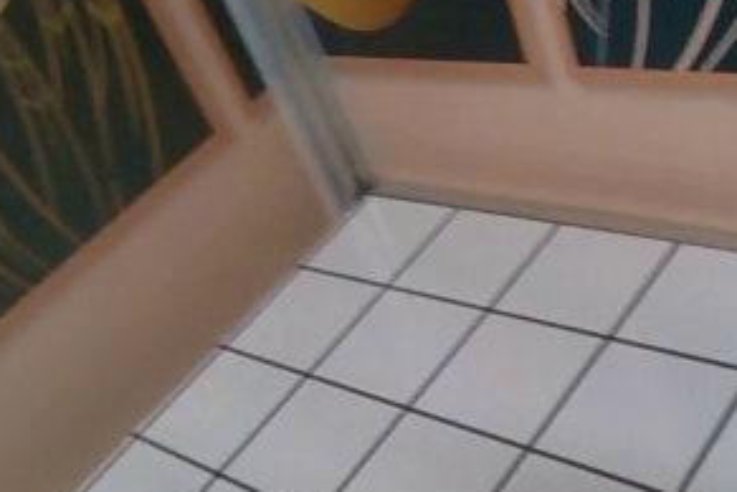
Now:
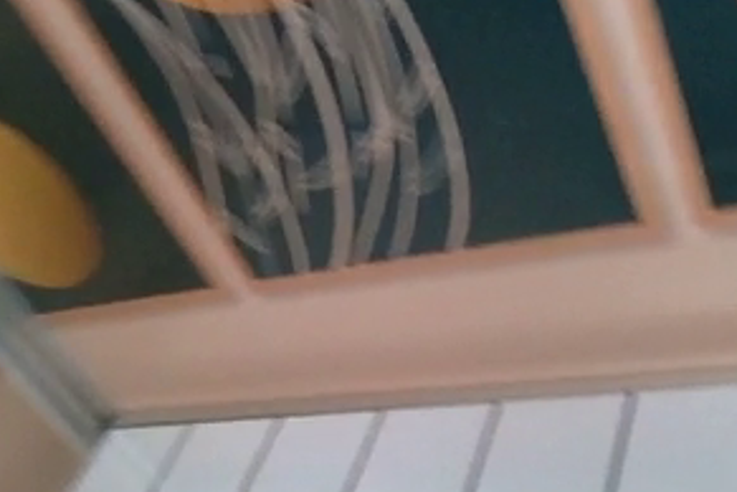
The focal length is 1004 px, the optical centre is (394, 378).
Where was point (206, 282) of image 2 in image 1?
[521, 56]
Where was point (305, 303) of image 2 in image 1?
[626, 103]
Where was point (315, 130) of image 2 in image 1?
out of view
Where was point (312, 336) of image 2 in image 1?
[621, 143]
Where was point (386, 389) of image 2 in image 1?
[686, 221]
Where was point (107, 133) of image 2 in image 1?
out of view
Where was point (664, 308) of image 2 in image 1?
out of view
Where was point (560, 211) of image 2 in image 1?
out of view
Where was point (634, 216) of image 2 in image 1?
out of view
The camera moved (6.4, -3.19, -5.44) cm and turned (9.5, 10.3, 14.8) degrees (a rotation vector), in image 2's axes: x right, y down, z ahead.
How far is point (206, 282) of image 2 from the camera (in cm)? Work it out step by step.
Match in image 1: (521, 56)
Lens distortion: small
Corrected for the turn = (521, 56) rotated by (-9.5, -10.3, -14.8) degrees = (278, 233)
Disparity in x = 278 − 206 = 72 px
Pixels from centre = 278 − 394 = -116 px
Depth = (focal length × move right − pixels from centre × move ahead) / disparity = (1004 × 6.4 − (-116) × (-5.44)) / 72 = (6425.6 − 631.04) / 72 = 5794.56 / 72 = 80.5 cm
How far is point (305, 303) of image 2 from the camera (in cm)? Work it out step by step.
Match in image 1: (626, 103)
Lens distortion: small
Corrected for the turn = (626, 103) rotated by (-9.5, -10.3, -14.8) degrees = (386, 253)
Disparity in x = 386 − 305 = 81 px
Pixels from centre = 386 − 394 = -8 px
Depth = (focal length × move right − pixels from centre × move ahead) / disparity = (1004 × 6.4 − (-8) × (-5.44)) / 81 = (6425.6 − 43.52) / 81 = 6382.08 / 81 = 78.8 cm
